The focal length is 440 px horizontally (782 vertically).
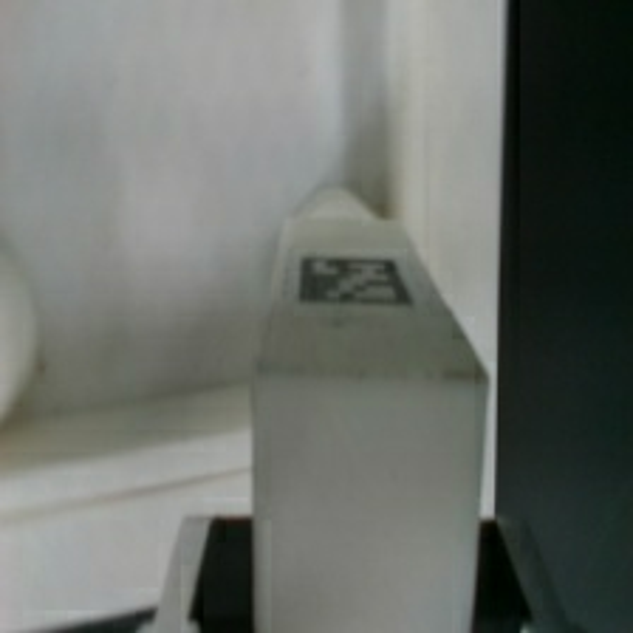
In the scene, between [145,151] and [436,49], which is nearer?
[436,49]

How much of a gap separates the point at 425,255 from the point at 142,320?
0.09m

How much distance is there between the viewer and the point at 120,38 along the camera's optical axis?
138mm

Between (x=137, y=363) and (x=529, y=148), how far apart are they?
14.0cm

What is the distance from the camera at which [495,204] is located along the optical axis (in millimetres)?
128

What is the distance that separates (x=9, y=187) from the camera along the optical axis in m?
0.14

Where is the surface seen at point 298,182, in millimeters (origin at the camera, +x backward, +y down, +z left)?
(-147, -24, 8)

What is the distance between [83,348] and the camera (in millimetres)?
148

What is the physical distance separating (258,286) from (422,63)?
2.58 inches

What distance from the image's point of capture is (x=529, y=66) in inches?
5.93

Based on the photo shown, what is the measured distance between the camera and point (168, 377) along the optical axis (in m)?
0.15

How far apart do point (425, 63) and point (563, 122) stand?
6.4cm

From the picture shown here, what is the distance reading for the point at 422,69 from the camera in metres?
0.12

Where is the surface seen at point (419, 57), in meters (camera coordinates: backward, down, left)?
(-0.121, -0.039, -0.027)

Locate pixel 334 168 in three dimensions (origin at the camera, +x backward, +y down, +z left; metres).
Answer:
(-0.148, -0.027, -0.005)

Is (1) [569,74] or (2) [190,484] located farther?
(1) [569,74]

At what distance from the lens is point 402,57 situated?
0.398ft

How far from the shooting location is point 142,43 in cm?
13.9

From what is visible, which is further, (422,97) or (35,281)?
(35,281)

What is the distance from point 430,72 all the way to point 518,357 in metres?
0.07

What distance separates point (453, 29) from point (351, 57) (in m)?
0.03
